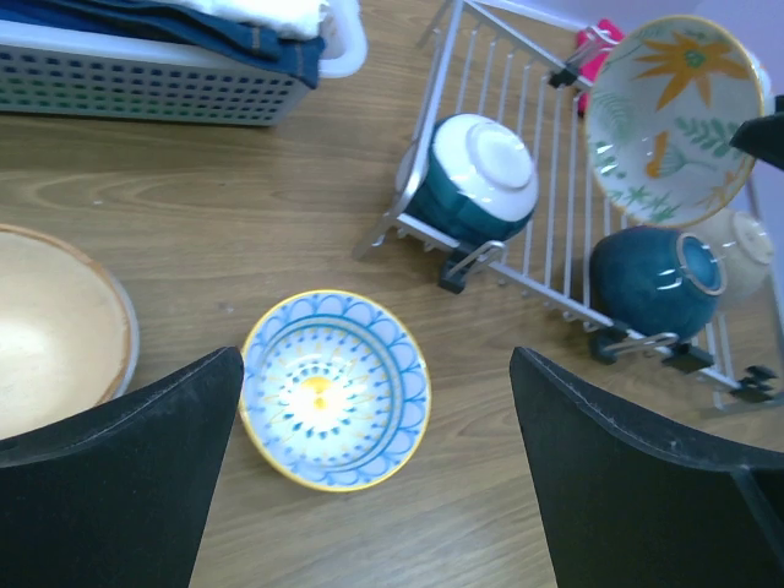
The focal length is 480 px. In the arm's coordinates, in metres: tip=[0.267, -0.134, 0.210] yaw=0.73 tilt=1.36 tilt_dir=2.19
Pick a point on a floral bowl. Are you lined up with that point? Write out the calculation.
Floral bowl: at (336, 388)
Where the gripper would land if lowered straight down: (268, 441)
Offset right in the picture ≈ 0.047 m
Offset up in the picture ≈ 0.044 m
Picture right, in the arm's axes = (cos(yaw), sin(yaw)) = (cos(0.73), sin(0.73)) = (0.745, 0.667)
Picture up, in the arm's axes = (-sin(yaw), cos(yaw)) = (-0.667, 0.745)
Move = offset right × picture right + offset up × picture up = 0.047 × (0.745, 0.667) + 0.044 × (-0.667, 0.745) = (0.006, 0.064) m
Goal = tip + move = (0.267, -0.134) + (0.006, 0.064) = (0.273, -0.070) m
Length of the move = √(0.006² + 0.064²) = 0.064 m
Lined up (within 0.02 m)? 0.064 ≥ 0.02, so no
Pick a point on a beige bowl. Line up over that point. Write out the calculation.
Beige bowl: at (69, 331)
Where the gripper would land if lowered straight down: (268, 441)
Offset right in the picture ≈ -0.111 m
Offset up in the picture ≈ 0.048 m
Picture right, in the arm's axes = (cos(yaw), sin(yaw)) = (cos(0.73), sin(0.73)) = (0.745, 0.667)
Picture up, in the arm's axes = (-sin(yaw), cos(yaw)) = (-0.667, 0.745)
Move = offset right × picture right + offset up × picture up = -0.111 × (0.745, 0.667) + 0.048 × (-0.667, 0.745) = (-0.115, -0.038) m
Goal = tip + move = (0.267, -0.134) + (-0.115, -0.038) = (0.152, -0.172) m
Length of the move = √((-0.115)² + (-0.038)²) = 0.121 m
Already lined up (within 0.02 m)? 0.121 ≥ 0.02, so no
